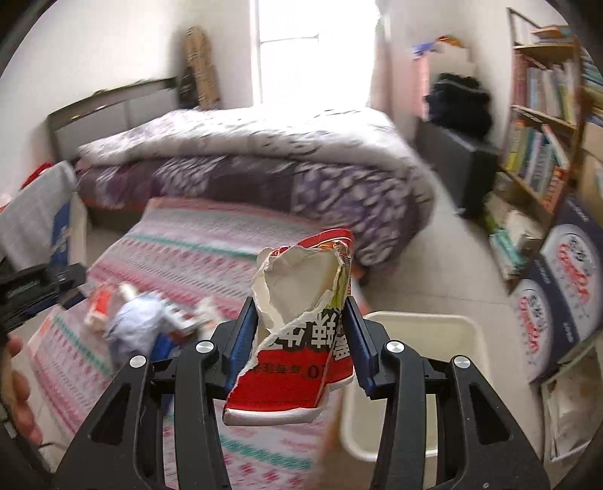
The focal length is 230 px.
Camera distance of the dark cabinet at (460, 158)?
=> 95.8 centimetres.
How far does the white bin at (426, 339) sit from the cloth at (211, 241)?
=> 46.1 centimetres.
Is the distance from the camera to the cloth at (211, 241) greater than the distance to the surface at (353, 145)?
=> No.
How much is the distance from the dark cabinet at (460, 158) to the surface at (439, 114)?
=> 52.8 centimetres.
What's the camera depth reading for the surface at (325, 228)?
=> 54.2 centimetres.
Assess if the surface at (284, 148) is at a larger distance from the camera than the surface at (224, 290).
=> Yes.
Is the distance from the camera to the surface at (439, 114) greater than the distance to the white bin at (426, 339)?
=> Yes.
